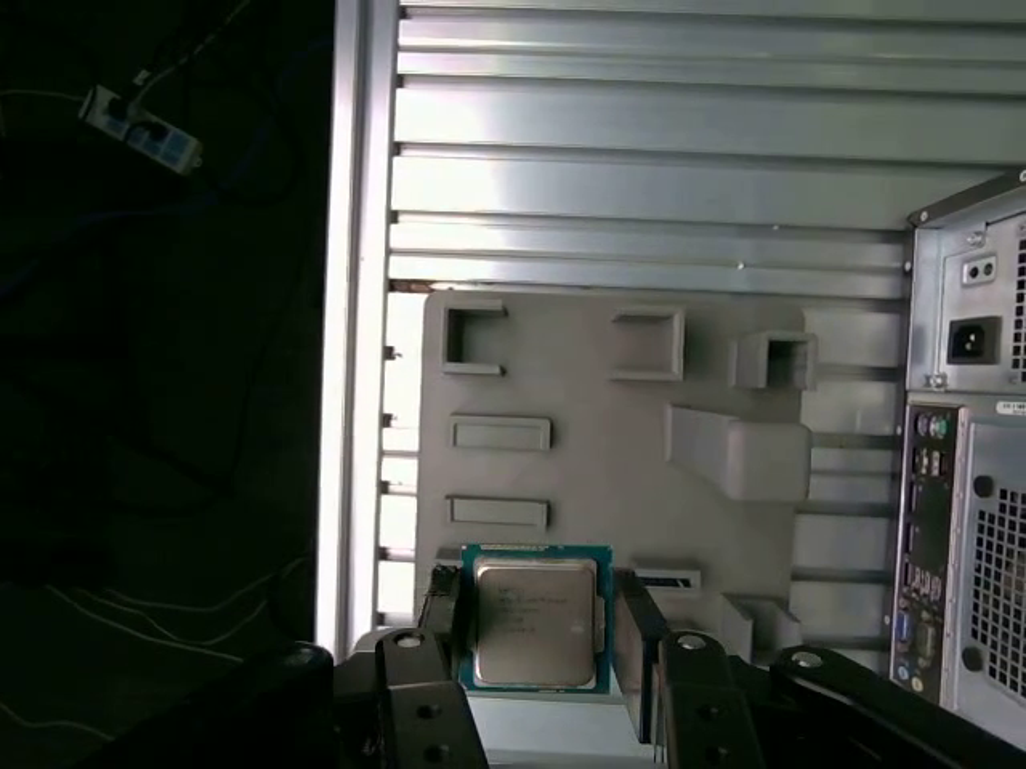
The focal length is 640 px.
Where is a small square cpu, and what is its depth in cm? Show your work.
Position in the image: (539, 625)
Endpoints: (534, 689), (538, 547)
Size in pixels = √((538 − 534)² + (689 − 547)²) = 142 px
Physical size ≈ 3.5 cm
Depth = focal length × physical size / size in pixels = 640 × 3.5 / 142 = 15.8 cm
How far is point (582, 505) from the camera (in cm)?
36.6
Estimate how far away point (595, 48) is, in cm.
36.6
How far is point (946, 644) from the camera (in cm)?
31.0
